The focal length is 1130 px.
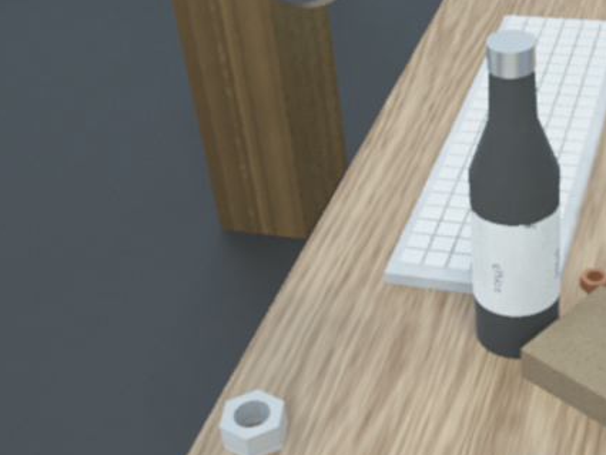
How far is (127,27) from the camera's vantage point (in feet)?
9.57

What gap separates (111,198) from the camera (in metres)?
2.29

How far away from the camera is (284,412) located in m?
0.75

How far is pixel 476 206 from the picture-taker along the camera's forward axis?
0.72 m

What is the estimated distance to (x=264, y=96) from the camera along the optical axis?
192.6 cm

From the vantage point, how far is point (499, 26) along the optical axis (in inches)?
46.48

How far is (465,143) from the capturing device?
97.7 cm

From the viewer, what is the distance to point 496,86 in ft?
2.21
